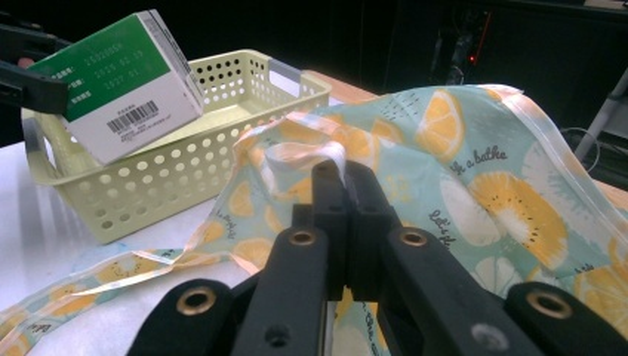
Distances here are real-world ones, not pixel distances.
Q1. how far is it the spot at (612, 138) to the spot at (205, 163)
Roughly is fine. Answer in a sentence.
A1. The spot at (612, 138) and the spot at (205, 163) are 168 cm apart.

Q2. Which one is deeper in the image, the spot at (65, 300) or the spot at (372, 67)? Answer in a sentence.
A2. Of the pair the spot at (372, 67) and the spot at (65, 300), the one farther out is the spot at (372, 67).

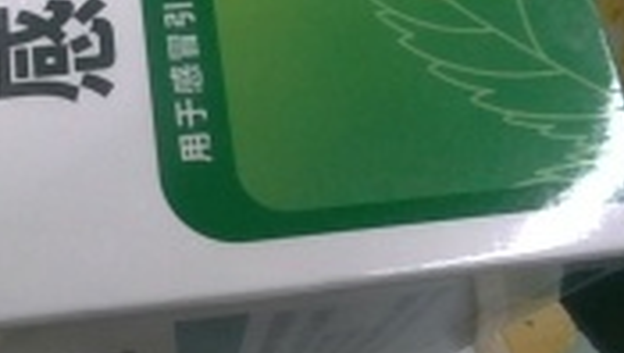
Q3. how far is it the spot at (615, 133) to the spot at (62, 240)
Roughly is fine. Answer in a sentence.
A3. The spot at (615, 133) and the spot at (62, 240) are 6 cm apart.

